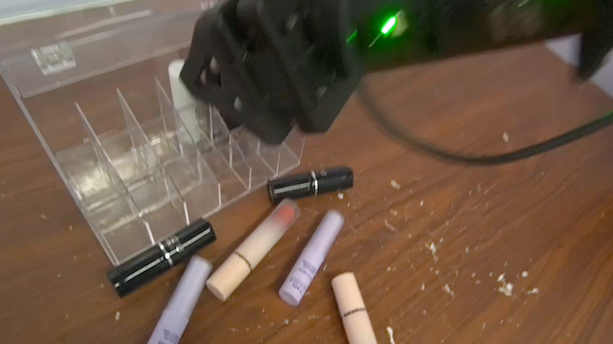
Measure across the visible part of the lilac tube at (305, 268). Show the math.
Actual size: about 8.2 cm
Edge pixels: (285, 302), (338, 212)
Size in pixels = sqrt((338 - 285)^2 + (302 - 212)^2) = 104 px
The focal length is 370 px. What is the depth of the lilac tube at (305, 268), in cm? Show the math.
Depth = focal length * actual size / size in pixels = 370 * 8.2 / 104 = 29.2 cm
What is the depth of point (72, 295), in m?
0.255
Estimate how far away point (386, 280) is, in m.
0.303
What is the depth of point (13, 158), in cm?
30.3
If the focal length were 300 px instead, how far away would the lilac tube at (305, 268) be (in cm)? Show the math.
Depth = focal length * actual size / size in pixels = 300 * 8.2 / 104 = 23.7 cm
